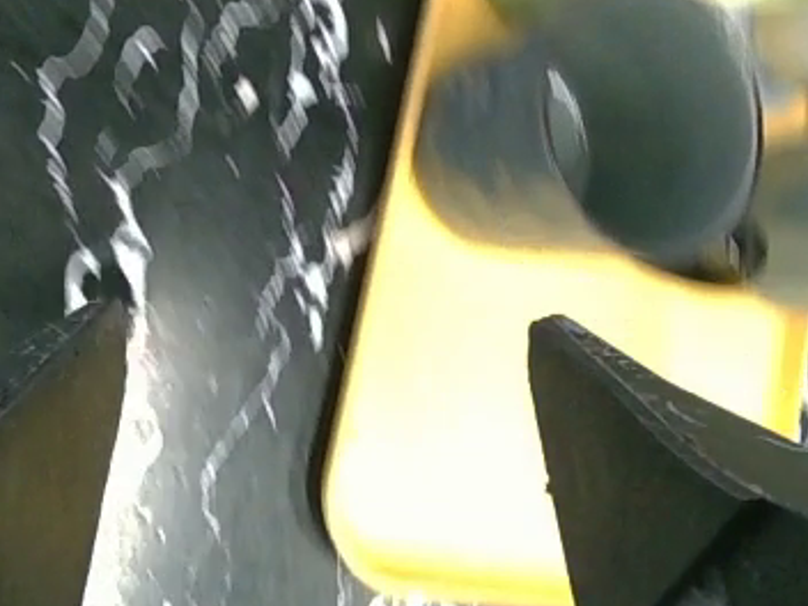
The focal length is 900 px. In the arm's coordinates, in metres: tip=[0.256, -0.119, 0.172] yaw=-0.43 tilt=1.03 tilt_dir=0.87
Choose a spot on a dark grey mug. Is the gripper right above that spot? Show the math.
Dark grey mug: pixel (611, 129)
Spot straight below the gripper: (132, 317)
Gap right in the image ≈ 0.175 m
Gap up in the image ≈ 0.075 m
Image right, in the arm's axes = (cos(yaw), sin(yaw)) = (cos(-0.43), sin(-0.43)) = (0.909, -0.417)
Image up, in the arm's axes = (-sin(yaw), cos(yaw)) = (0.417, 0.909)
Move = gap right * image right + gap up * image up = 0.175 * (0.909, -0.417) + 0.075 * (0.417, 0.909) = (0.190, -0.005) m
New position = tip + move = (0.256, -0.119) + (0.190, -0.005) = (0.446, -0.124) m
Distance to move = sqrt(0.190^2 + (-0.005)^2) = 0.190 m
Lined up (within 0.02 m)? 0.190 >= 0.02, so no
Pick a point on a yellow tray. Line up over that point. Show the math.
Yellow tray: pixel (439, 508)
Spot straight below the gripper: (132, 317)
Gap right in the image ≈ 0.117 m
Gap up in the image ≈ -0.070 m
Image right, in the arm's axes = (cos(yaw), sin(yaw)) = (cos(-0.43), sin(-0.43)) = (0.909, -0.417)
Image up, in the arm's axes = (-sin(yaw), cos(yaw)) = (0.417, 0.909)
Move = gap right * image right + gap up * image up = 0.117 * (0.909, -0.417) + (-0.070) * (0.417, 0.909) = (0.077, -0.112) m
New position = tip + move = (0.256, -0.119) + (0.077, -0.112) = (0.333, -0.231) m
Distance to move = sqrt(0.077^2 + (-0.112)^2) = 0.136 m
Lined up already (within 0.02 m)? 0.136 >= 0.02, so no
